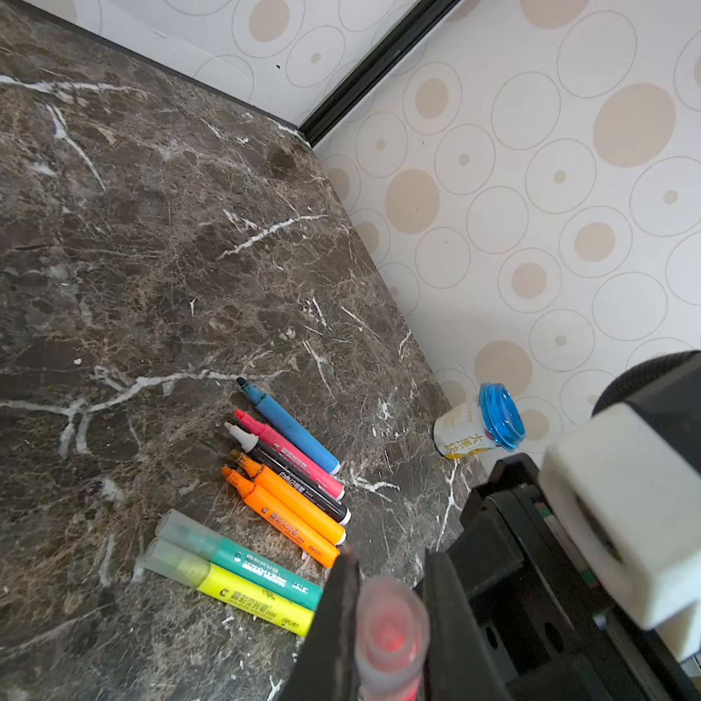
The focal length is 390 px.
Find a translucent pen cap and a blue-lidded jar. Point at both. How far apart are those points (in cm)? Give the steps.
Translucent pen cap: pixel (169, 561), depth: about 22.5 cm
Blue-lidded jar: pixel (484, 424), depth: about 53.5 cm
Gap across the image: about 25.7 cm
Depth gap = 53.5 - 22.5 = 31.0 cm
Distance = sqrt(gap across the image^2 + depth gap^2) = sqrt(25.7^2 + 31.0^2) = 40.3 cm
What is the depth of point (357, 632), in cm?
6.7
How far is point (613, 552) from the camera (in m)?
0.08
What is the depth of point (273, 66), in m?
0.58
